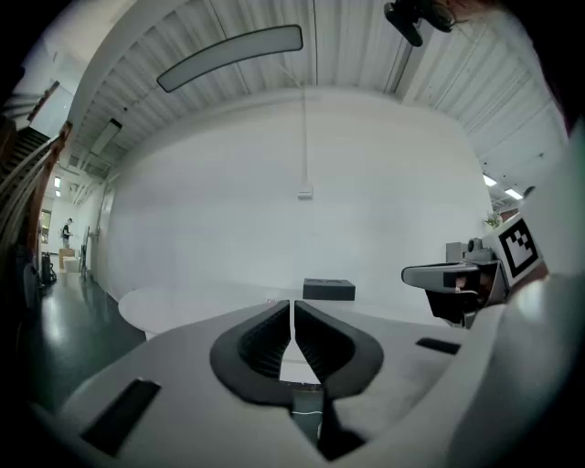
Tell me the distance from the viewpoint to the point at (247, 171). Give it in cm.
89.1 cm

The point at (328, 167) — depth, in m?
0.826 m

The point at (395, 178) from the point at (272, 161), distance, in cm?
84.0 cm

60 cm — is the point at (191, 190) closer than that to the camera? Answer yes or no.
No

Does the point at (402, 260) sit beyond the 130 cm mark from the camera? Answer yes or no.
No

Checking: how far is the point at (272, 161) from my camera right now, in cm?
87.8 cm

